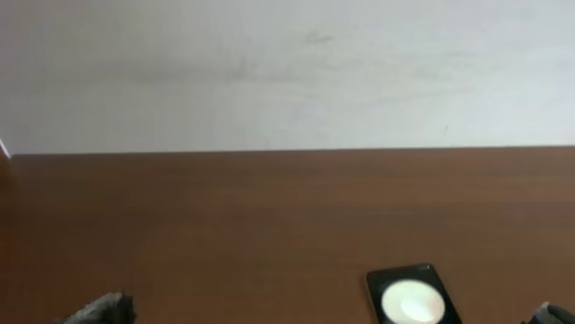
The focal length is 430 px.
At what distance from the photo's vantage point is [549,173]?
0.541 metres

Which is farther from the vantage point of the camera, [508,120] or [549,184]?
[508,120]

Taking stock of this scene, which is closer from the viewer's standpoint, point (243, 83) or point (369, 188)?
point (369, 188)

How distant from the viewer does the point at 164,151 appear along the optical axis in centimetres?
69.6

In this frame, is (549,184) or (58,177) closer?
(549,184)

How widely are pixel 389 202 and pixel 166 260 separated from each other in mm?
267

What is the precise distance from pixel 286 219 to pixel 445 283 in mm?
200

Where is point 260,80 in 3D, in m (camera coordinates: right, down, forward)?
(-0.036, -0.115, 0.616)

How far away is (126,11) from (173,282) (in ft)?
1.206

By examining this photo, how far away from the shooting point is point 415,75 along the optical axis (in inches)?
22.92

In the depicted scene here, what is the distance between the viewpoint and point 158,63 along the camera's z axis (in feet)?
2.047

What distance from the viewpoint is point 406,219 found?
0.488 meters

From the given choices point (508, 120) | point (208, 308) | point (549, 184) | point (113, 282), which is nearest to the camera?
point (208, 308)

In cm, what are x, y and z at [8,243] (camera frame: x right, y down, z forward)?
(-32.0, 9.5, 52.8)

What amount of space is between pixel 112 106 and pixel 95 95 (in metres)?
0.027

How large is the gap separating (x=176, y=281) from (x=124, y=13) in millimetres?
366

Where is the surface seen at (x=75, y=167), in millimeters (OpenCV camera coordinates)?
(-317, 9, 684)

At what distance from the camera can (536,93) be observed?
0.569m

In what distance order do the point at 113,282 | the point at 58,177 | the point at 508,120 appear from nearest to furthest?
the point at 113,282, the point at 508,120, the point at 58,177

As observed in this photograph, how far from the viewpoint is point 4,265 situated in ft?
1.622

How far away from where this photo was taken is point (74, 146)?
0.711 m

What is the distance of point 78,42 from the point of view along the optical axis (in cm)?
62.4

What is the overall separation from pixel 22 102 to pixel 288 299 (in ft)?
1.734
